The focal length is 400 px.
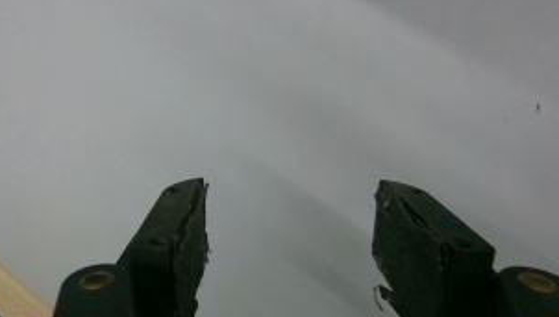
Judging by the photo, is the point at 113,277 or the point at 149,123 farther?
the point at 149,123

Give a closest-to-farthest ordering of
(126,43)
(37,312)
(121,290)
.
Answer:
(121,290) < (37,312) < (126,43)

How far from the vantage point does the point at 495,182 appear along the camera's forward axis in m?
0.16

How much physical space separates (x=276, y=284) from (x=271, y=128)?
61mm

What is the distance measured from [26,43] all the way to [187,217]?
0.492ft

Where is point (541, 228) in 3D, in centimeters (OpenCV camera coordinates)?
(9.6, 2.6, 15.2)

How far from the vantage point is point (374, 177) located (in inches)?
6.24

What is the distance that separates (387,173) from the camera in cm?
15.9

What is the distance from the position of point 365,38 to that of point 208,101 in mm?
70

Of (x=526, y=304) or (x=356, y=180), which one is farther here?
(x=356, y=180)

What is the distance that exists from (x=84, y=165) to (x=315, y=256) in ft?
0.34

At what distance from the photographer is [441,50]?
168 mm

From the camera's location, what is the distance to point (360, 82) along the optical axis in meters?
0.17

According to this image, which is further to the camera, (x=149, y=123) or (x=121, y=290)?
(x=149, y=123)

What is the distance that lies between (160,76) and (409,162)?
10.8cm

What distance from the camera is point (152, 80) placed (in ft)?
0.56

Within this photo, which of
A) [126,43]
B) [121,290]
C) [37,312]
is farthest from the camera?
[126,43]

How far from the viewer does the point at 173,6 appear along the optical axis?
0.18 m

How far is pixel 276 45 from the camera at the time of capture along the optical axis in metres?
0.17

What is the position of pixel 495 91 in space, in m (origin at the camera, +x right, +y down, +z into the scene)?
(0.084, -0.026, 0.164)

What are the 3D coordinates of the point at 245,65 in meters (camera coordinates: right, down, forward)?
(-0.015, -0.039, 0.171)

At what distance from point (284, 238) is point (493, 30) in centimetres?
11.8

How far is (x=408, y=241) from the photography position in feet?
0.27
